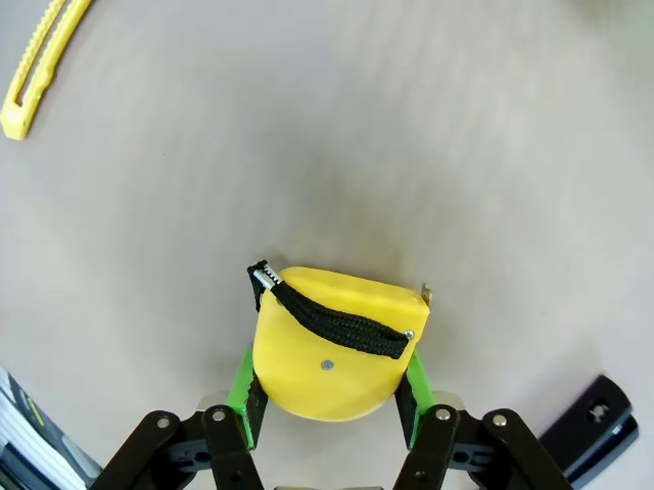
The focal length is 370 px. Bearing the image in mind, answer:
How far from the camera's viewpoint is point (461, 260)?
0.478 ft

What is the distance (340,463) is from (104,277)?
154 millimetres

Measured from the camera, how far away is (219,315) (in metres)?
0.155

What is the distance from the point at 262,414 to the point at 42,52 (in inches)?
7.32

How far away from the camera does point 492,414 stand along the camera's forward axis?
0.096m

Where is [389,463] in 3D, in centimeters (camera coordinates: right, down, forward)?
(3.4, 11.4, 17.8)

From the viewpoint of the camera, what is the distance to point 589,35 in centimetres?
11.5

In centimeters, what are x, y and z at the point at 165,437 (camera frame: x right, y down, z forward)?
(-4.5, 5.1, 8.7)

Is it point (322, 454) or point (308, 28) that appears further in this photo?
point (322, 454)

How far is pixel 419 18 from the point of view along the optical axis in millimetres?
119

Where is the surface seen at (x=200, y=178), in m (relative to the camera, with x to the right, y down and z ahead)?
(-0.050, -0.030, 0.139)

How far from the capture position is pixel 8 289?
6.14 inches

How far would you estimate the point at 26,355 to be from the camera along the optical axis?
0.168 meters

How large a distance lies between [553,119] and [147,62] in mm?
169

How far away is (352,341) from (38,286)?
166mm

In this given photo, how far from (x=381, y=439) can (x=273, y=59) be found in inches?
7.14

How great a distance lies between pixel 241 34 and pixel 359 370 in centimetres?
13.1

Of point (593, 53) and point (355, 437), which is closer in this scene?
point (593, 53)

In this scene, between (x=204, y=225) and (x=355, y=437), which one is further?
(x=355, y=437)

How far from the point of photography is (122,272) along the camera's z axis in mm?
150

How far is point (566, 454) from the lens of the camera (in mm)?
152
